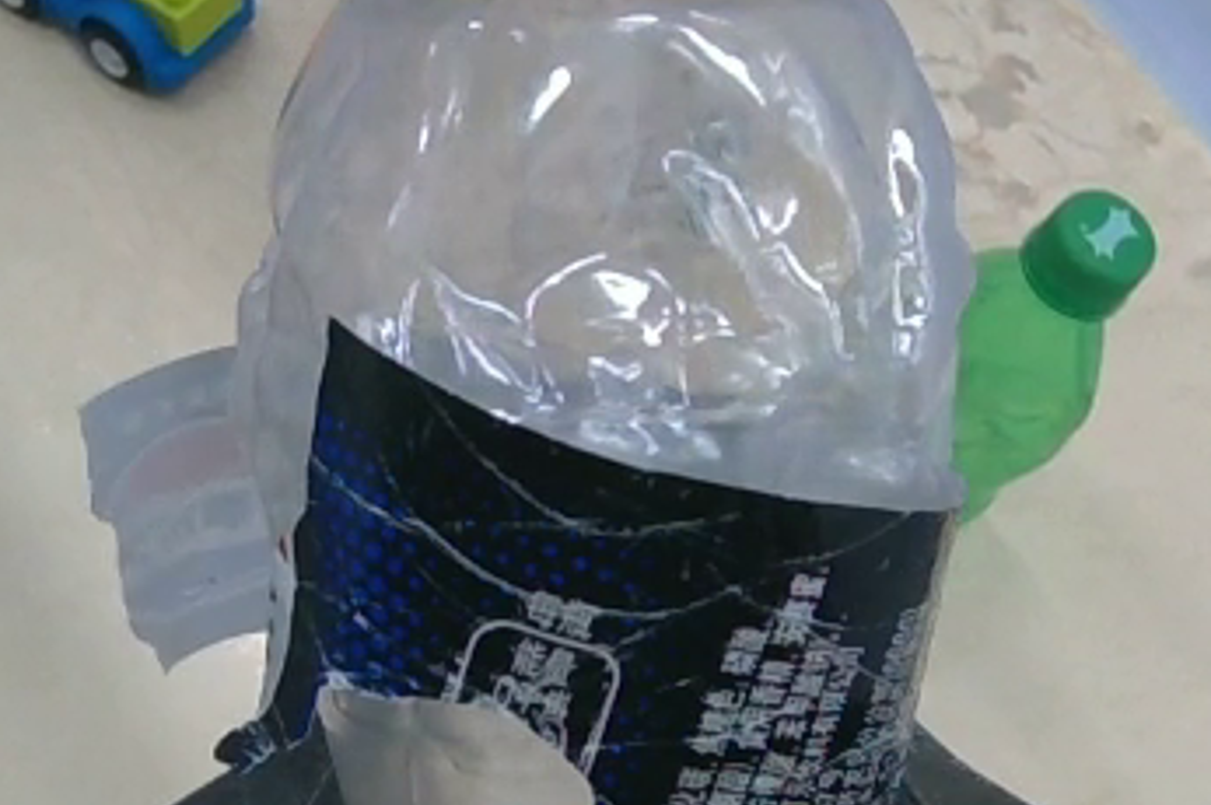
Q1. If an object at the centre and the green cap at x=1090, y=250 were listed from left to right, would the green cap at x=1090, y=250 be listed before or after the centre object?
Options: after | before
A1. after

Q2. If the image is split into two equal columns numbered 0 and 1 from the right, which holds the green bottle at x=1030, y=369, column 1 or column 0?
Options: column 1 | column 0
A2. column 0

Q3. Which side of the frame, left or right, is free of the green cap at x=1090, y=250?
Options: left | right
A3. left

